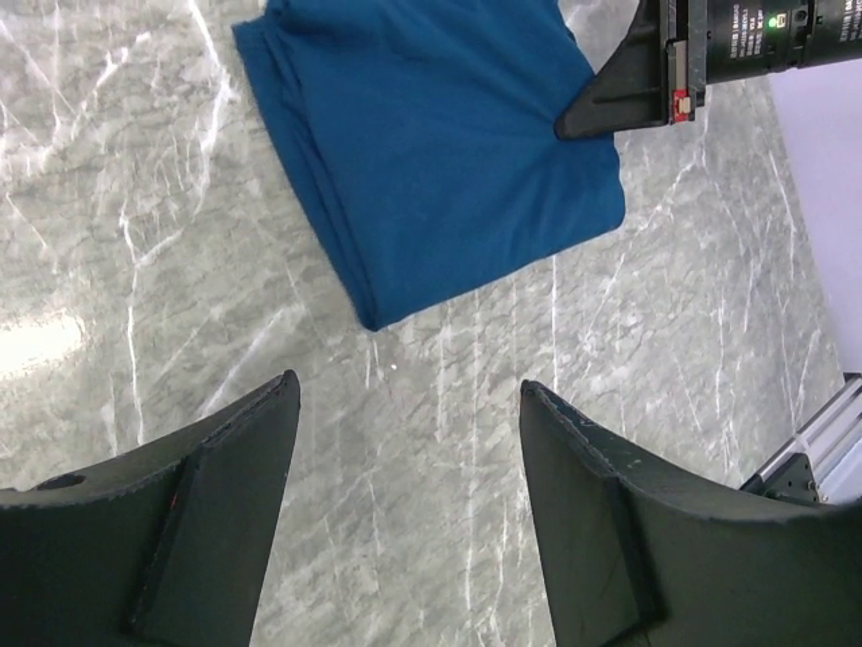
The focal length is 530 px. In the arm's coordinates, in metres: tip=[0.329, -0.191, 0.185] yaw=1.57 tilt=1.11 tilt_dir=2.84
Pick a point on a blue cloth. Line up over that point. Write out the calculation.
Blue cloth: at (408, 111)
Where the gripper would land: (262, 395)
Error right in the image ≈ 0.072 m
Error up in the image ≈ 0.179 m
Image right, in the arm's axes = (cos(yaw), sin(yaw)) = (cos(1.57), sin(1.57)) = (0.001, 1.000)
Image up, in the arm's axes = (-sin(yaw), cos(yaw)) = (-1.000, 0.001)
Move = error right * image right + error up * image up = 0.072 * (0.001, 1.000) + 0.179 * (-1.000, 0.001) = (-0.179, 0.072) m
New position = tip + move = (0.329, -0.191) + (-0.179, 0.072) = (0.150, -0.119) m
Length of the move = sqrt((-0.179)^2 + 0.072^2) = 0.193 m
Lined up before the move (within 0.02 m)? 0.193 >= 0.02, so no
